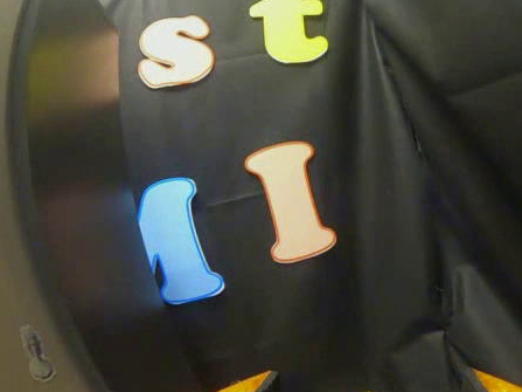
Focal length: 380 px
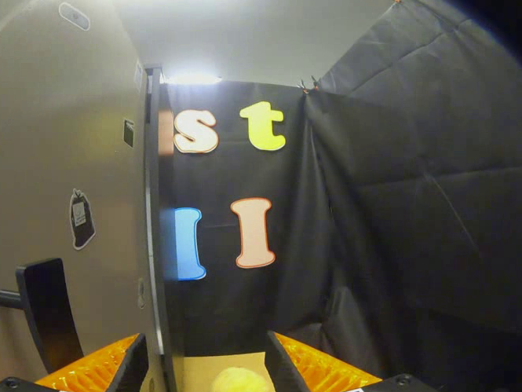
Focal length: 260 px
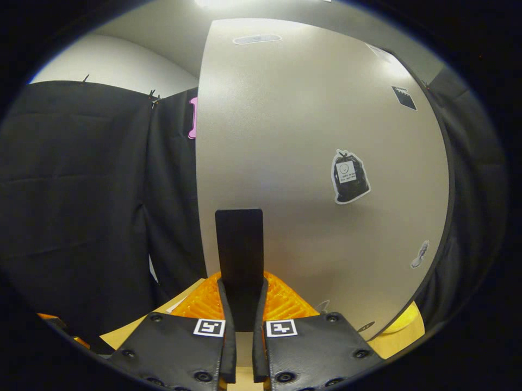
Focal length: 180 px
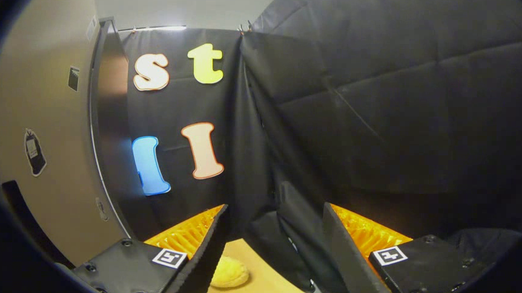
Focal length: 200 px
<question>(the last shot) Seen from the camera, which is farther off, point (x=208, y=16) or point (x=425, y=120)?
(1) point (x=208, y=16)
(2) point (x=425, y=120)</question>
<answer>(1) point (x=208, y=16)</answer>
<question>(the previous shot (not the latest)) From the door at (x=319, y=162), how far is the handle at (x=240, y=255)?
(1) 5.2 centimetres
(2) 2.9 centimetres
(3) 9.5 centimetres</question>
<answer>(3) 9.5 centimetres</answer>
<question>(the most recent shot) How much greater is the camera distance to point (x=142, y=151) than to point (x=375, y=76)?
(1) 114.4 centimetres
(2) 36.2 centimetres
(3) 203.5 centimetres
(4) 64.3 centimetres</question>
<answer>(2) 36.2 centimetres</answer>
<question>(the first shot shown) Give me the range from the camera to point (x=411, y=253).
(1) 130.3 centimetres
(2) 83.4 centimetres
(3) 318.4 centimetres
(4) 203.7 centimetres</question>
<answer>(2) 83.4 centimetres</answer>
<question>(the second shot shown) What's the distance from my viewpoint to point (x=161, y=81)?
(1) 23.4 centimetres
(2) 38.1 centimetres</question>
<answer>(2) 38.1 centimetres</answer>
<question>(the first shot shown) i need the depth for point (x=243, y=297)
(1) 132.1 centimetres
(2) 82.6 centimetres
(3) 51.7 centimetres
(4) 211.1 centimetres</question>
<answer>(2) 82.6 centimetres</answer>
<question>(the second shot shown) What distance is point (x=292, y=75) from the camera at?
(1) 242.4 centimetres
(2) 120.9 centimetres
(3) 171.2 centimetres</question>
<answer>(2) 120.9 centimetres</answer>
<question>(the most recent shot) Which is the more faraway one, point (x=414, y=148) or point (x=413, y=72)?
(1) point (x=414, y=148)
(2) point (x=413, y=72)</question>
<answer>(1) point (x=414, y=148)</answer>
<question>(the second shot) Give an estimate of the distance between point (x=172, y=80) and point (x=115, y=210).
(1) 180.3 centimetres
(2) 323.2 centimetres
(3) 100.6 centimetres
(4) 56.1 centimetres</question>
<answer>(3) 100.6 centimetres</answer>
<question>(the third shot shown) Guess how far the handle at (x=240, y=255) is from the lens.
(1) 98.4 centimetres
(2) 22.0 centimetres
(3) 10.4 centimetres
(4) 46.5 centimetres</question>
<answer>(3) 10.4 centimetres</answer>
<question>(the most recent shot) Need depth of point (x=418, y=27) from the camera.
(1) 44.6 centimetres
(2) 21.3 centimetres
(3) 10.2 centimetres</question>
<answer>(2) 21.3 centimetres</answer>
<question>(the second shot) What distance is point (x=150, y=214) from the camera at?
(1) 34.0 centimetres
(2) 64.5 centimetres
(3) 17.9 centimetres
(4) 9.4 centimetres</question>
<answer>(1) 34.0 centimetres</answer>
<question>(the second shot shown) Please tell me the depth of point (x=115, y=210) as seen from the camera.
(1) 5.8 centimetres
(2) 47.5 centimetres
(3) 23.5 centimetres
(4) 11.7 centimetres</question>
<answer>(3) 23.5 centimetres</answer>
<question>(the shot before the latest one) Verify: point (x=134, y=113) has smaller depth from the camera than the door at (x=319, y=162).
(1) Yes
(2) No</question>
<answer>(2) No</answer>
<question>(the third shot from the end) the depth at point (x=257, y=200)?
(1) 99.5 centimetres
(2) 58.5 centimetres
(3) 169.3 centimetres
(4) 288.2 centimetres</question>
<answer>(1) 99.5 centimetres</answer>
